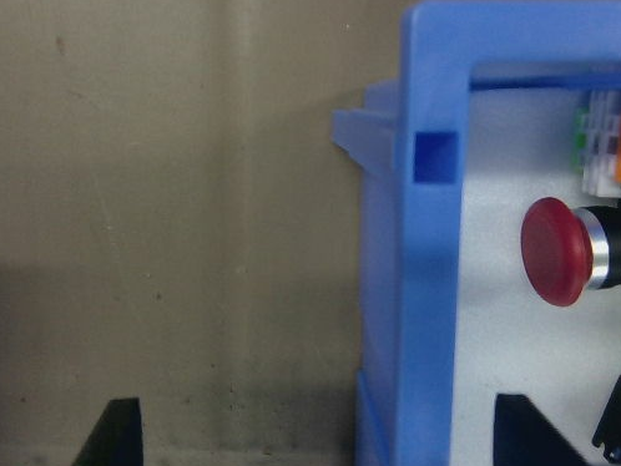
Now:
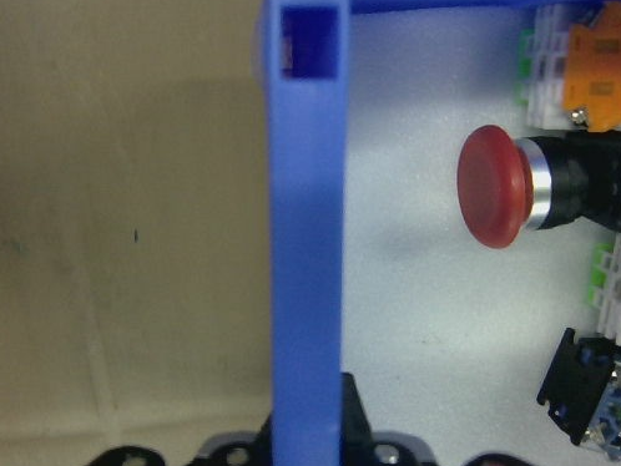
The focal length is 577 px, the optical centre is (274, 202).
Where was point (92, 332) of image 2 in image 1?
out of view
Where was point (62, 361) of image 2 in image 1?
out of view
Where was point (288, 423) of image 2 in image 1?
on the gripper
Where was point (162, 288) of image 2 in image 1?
out of view
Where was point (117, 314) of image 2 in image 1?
out of view
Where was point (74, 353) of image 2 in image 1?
out of view
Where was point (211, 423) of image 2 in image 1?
out of view
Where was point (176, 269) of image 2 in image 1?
out of view
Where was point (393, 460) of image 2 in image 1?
on the gripper
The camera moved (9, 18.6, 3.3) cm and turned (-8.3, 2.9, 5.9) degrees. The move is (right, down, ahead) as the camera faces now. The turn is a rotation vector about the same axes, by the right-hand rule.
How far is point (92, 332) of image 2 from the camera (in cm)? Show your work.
Match in image 1: out of view, so can't triangulate
Depth by eye ≈ 30.9 cm
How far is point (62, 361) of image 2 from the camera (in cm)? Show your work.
Match in image 1: out of view, so can't triangulate
Depth by eye ≈ 31.4 cm
